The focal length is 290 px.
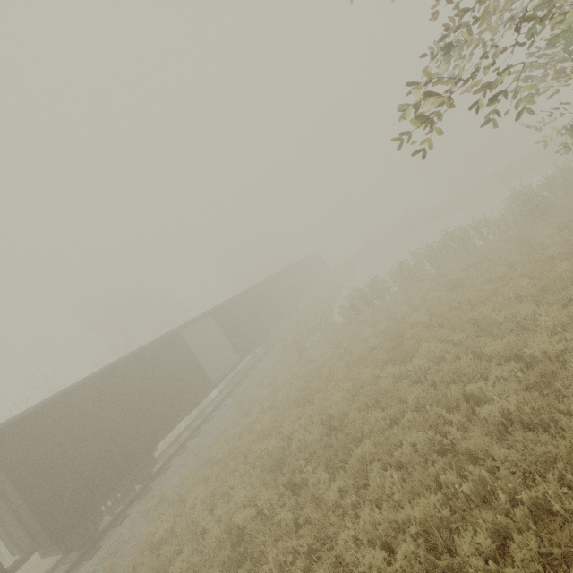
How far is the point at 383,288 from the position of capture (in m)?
17.0

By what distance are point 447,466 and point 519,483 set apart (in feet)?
3.47

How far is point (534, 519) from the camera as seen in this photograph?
3.86 m

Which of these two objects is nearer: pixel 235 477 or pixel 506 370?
pixel 506 370

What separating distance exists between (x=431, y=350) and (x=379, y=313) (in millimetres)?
6525

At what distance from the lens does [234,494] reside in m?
8.20

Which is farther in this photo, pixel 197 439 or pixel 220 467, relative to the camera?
pixel 197 439

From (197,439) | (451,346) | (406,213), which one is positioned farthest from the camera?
(406,213)

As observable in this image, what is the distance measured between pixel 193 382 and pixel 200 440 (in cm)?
261

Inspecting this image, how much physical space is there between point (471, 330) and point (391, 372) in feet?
8.29

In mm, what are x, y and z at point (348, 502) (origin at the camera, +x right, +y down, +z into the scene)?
(1189, 4133, 5477)

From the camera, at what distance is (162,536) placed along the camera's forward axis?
808 centimetres

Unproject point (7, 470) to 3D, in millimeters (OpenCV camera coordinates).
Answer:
(-7848, 5178, 8062)

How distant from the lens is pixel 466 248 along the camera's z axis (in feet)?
51.4

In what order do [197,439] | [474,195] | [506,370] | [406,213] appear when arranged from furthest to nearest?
[406,213] → [474,195] → [197,439] → [506,370]

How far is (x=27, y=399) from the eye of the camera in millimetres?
22219

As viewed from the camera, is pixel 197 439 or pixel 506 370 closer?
pixel 506 370

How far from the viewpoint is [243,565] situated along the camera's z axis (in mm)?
5629

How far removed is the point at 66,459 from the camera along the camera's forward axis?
9.15 meters

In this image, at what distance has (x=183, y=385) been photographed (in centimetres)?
1370

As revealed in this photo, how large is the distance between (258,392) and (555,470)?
41.2ft

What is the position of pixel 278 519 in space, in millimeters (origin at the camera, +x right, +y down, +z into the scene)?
(-164, 5027, 6176)
